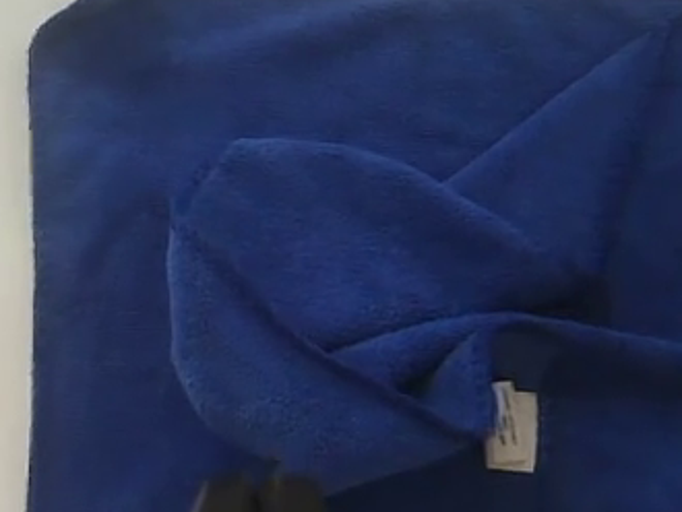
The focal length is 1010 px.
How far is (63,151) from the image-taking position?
33.9 centimetres

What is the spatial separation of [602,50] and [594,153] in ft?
0.152

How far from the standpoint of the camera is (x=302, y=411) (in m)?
0.266

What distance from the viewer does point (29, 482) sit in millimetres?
312

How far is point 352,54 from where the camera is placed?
0.351 metres

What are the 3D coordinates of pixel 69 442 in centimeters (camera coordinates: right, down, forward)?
(-8.5, 5.9, 31.2)

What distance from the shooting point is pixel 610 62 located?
1.158ft

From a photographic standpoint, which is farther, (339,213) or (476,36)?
(476,36)

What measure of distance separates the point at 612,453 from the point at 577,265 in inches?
2.23

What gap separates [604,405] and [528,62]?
11.9 centimetres

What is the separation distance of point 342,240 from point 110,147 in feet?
0.291

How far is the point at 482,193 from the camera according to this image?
0.325 meters

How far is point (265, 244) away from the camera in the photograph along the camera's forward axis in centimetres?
30.0

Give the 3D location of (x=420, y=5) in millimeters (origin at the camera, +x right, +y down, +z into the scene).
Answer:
(27, -87, 361)

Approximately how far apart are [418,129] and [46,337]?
14.1 cm

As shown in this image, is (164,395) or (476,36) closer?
(164,395)

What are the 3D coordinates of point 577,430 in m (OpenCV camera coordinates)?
(0.070, 0.052, 0.312)

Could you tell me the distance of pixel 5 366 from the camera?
1.067 ft

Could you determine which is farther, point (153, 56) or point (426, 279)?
point (153, 56)

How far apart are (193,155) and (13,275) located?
0.243ft

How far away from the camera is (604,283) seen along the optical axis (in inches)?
12.79
